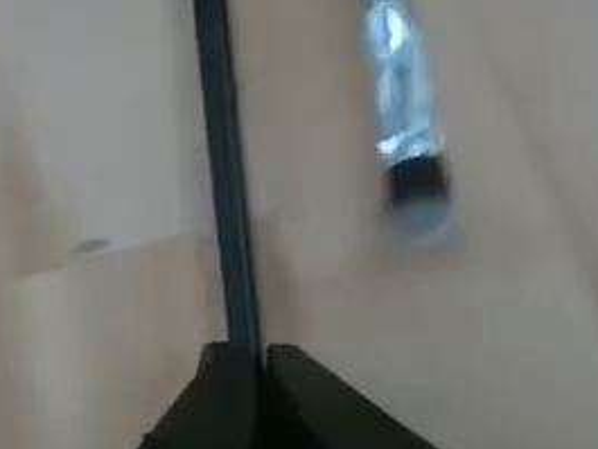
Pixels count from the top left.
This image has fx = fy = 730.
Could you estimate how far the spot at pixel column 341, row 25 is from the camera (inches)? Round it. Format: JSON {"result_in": 4}
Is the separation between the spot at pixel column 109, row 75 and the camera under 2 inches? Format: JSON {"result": false}
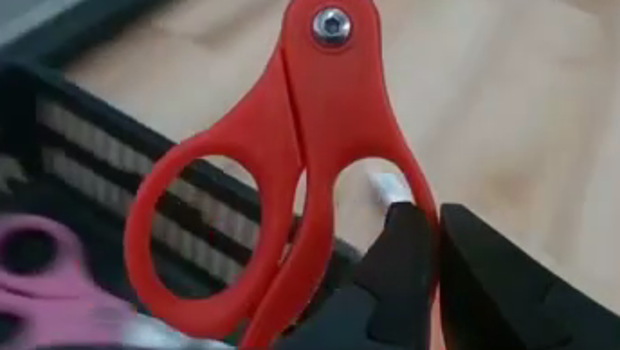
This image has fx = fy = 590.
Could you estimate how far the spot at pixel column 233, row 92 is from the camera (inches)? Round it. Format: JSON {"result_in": 12}
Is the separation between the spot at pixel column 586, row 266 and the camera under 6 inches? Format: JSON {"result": false}
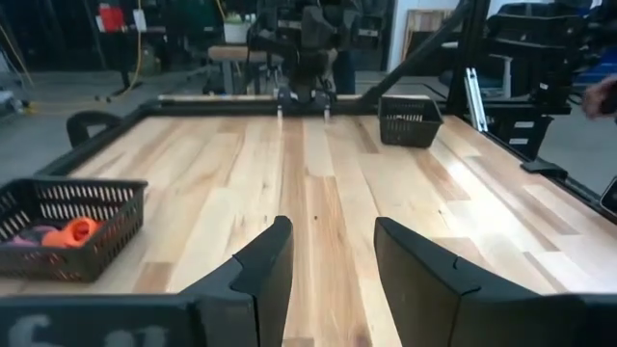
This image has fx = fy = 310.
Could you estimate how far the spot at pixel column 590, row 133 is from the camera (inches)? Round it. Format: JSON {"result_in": 112}
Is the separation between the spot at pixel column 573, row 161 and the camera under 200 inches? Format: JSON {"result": true}
